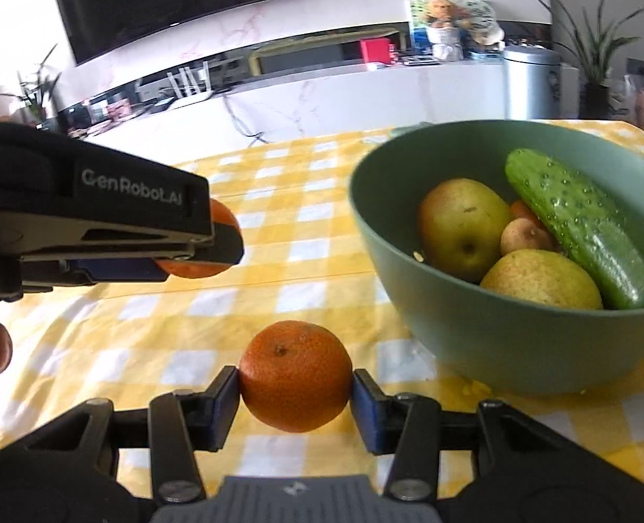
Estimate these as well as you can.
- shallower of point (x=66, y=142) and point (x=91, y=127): point (x=66, y=142)
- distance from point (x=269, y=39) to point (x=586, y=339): 74.4 in
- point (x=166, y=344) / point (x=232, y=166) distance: 11.7 in
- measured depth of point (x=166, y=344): 9.3 in
